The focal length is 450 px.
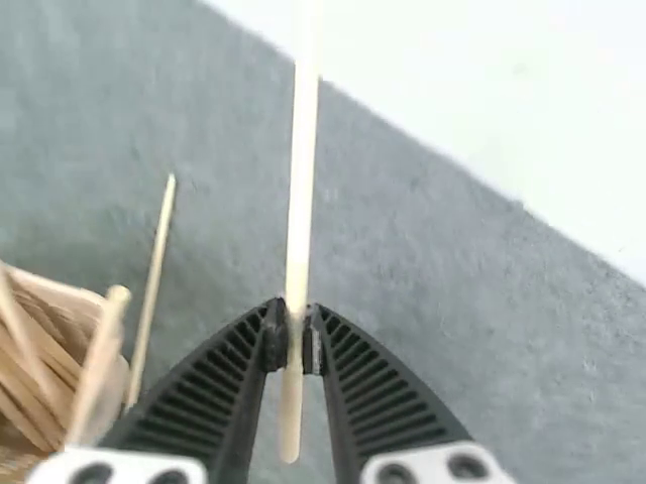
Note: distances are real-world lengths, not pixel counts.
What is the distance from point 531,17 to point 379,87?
154 millimetres

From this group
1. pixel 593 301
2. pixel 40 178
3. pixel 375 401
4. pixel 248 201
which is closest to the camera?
pixel 375 401

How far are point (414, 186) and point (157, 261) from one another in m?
0.262

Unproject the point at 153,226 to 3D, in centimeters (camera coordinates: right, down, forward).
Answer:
(-14.0, -1.3, 36.1)

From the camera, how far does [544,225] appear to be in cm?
49.6

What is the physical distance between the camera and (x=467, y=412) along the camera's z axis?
384 millimetres

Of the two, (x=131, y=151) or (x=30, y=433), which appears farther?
(x=131, y=151)

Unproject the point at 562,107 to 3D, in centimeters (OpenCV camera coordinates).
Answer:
(20.9, -12.3, 41.4)

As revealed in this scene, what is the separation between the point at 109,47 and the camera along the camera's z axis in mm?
394

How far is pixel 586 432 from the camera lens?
0.409m

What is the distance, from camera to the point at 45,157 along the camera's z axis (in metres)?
0.345

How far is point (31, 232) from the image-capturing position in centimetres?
32.3

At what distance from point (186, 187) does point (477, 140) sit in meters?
0.296

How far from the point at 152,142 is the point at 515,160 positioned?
35.4 cm

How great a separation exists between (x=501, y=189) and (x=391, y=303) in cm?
19.6

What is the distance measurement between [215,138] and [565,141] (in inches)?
12.95

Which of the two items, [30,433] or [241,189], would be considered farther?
[241,189]

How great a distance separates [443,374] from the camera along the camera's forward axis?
398 millimetres

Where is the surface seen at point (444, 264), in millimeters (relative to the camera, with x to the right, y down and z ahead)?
(112, 22, 448)

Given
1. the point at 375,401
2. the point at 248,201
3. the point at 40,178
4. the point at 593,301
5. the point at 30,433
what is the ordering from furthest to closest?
the point at 593,301, the point at 248,201, the point at 40,178, the point at 30,433, the point at 375,401

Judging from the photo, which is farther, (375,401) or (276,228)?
(276,228)

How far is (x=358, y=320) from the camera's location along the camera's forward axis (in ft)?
1.291

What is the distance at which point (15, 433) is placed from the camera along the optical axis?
27.5 centimetres
